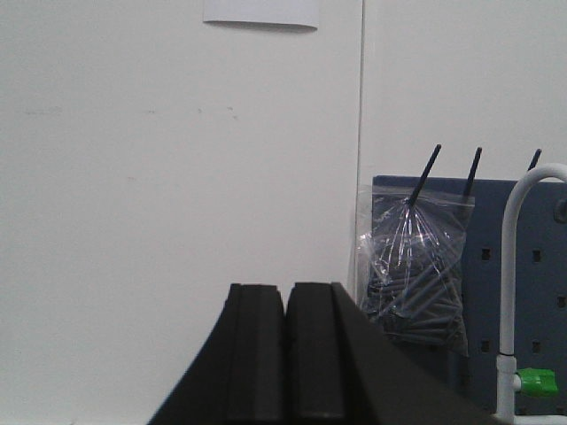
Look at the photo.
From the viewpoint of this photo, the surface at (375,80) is 31.9 in away.
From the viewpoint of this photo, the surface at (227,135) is 30.9 in away.
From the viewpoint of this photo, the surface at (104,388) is 29.5 in away.
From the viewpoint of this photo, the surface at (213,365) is 3.2 in away.
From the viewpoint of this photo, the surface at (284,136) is 31.3 in away.
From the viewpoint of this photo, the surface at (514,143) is 32.5 in away.
